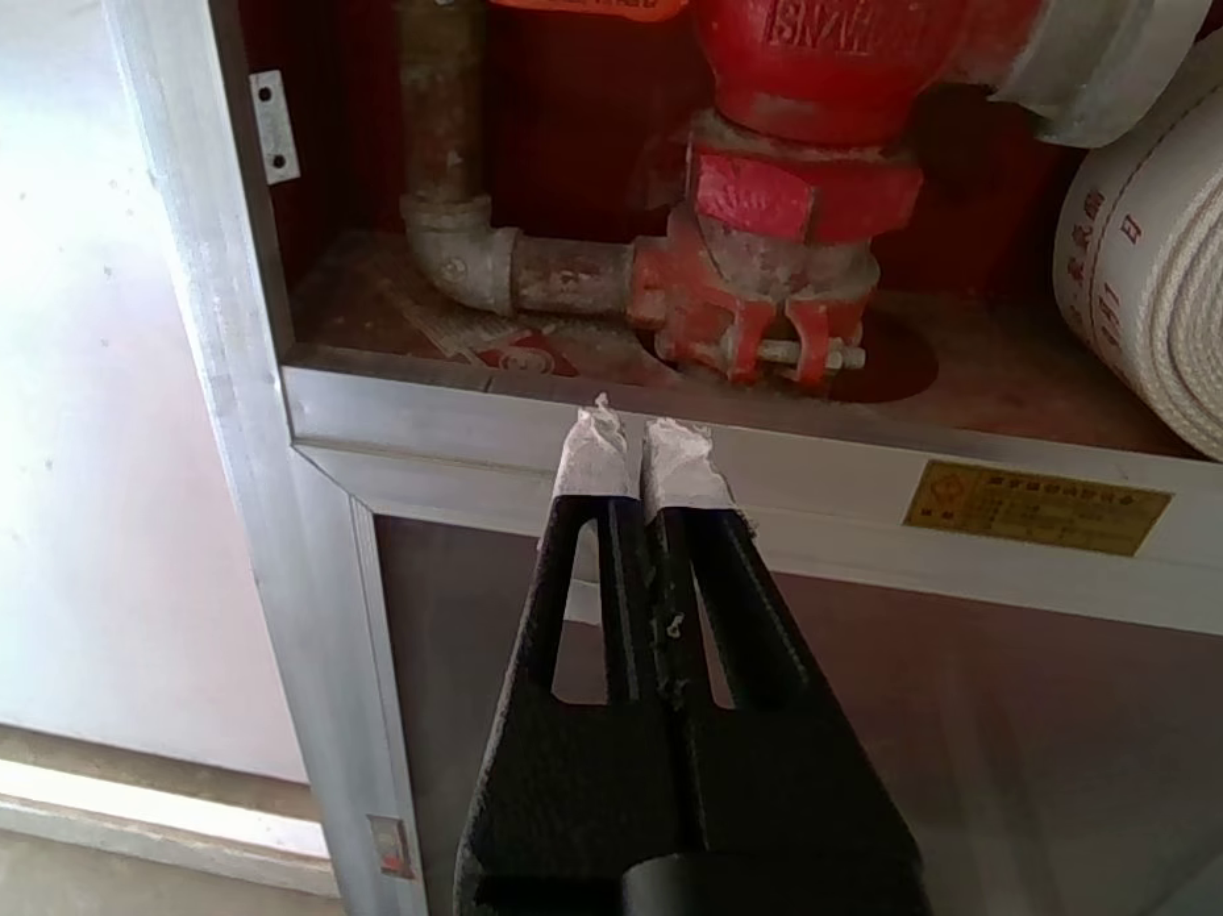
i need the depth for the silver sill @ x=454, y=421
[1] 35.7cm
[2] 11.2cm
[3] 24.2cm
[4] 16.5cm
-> 1
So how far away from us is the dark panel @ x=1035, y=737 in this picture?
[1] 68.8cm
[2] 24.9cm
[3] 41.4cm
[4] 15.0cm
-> 3
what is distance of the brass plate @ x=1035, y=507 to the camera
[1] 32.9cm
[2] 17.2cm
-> 1
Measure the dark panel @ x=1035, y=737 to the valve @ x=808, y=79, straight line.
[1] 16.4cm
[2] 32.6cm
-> 2
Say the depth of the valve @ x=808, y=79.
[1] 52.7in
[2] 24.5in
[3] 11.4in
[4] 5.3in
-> 3
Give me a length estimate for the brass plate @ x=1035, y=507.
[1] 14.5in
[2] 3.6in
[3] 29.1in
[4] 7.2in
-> 2
